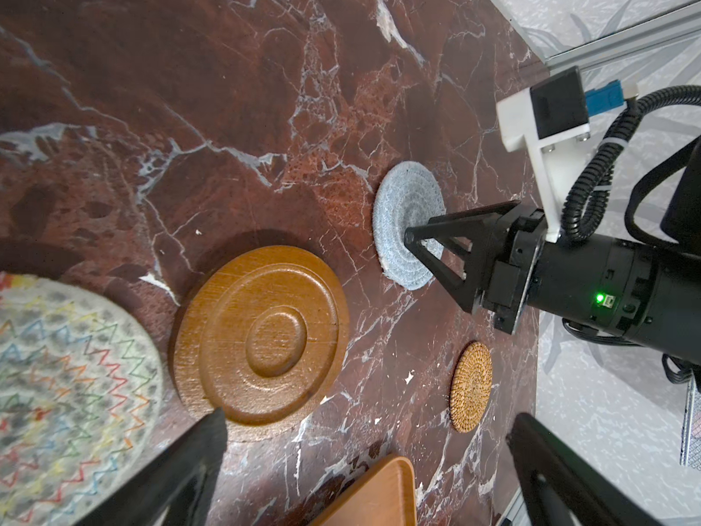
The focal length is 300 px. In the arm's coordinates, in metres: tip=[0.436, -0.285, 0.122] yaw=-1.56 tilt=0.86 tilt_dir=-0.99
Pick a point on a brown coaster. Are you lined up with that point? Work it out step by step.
Brown coaster: pixel (261, 338)
Spot straight below the gripper: (238, 353)
Gap right in the image ~ 0.015 m
Gap up in the image ~ 0.005 m
Image right, in the arm's axes = (cos(yaw), sin(yaw)) = (cos(-1.56), sin(-1.56)) = (0.011, -1.000)
Image up, in the arm's axes = (-sin(yaw), cos(yaw)) = (1.000, 0.011)
Move = gap right * image right + gap up * image up = 0.015 * (0.011, -1.000) + 0.005 * (1.000, 0.011) = (0.005, -0.015) m
New position = tip + move = (0.436, -0.285) + (0.005, -0.015) = (0.441, -0.300) m
Distance to move = sqrt(0.005**2 + (-0.015)**2) = 0.016 m
Lined up (within 0.02 m)? 0.016 < 0.02, so yes
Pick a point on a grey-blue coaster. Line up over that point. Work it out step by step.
Grey-blue coaster: pixel (408, 201)
Spot straight below the gripper: (238, 353)
Gap right in the image ~ 0.149 m
Gap up in the image ~ 0.093 m
Image right, in the arm's axes = (cos(yaw), sin(yaw)) = (cos(-1.56), sin(-1.56)) = (0.011, -1.000)
Image up, in the arm's axes = (-sin(yaw), cos(yaw)) = (1.000, 0.011)
Move = gap right * image right + gap up * image up = 0.149 * (0.011, -1.000) + 0.093 * (1.000, 0.011) = (0.095, -0.148) m
New position = tip + move = (0.436, -0.285) + (0.095, -0.148) = (0.531, -0.433) m
Distance to move = sqrt(0.095**2 + (-0.148)**2) = 0.176 m
Already lined up (within 0.02 m)? 0.176 >= 0.02, so no
